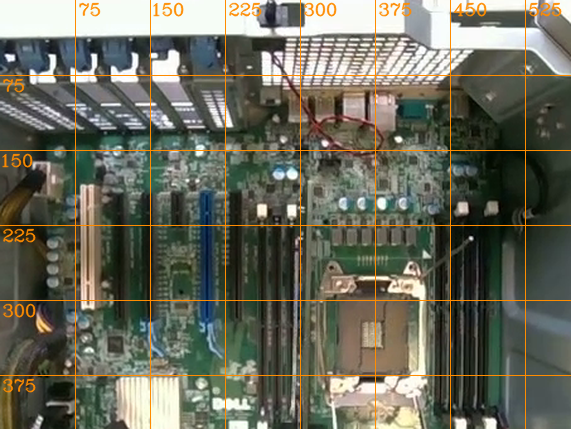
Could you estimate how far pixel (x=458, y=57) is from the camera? Pixel (x=458, y=57) appears at a camera distance of 10.9 inches.
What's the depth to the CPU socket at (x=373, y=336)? The range from the camera to the CPU socket at (x=373, y=336) is 13.8 inches.
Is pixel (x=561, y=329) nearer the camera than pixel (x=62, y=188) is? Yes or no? yes
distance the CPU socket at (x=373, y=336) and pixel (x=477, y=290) The distance from the CPU socket at (x=373, y=336) to pixel (x=477, y=290) is 3.1 inches.
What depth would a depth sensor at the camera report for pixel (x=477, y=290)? The distance between the lens and pixel (x=477, y=290) is 13.9 inches.
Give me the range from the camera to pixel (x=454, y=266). Seen from the camera, pixel (x=454, y=266) lies at a depth of 13.9 inches.
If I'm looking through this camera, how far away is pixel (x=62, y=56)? Looking through the camera, pixel (x=62, y=56) is about 9.1 inches away.
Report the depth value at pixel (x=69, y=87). Seen from the camera, pixel (x=69, y=87) lies at a depth of 10.0 inches.
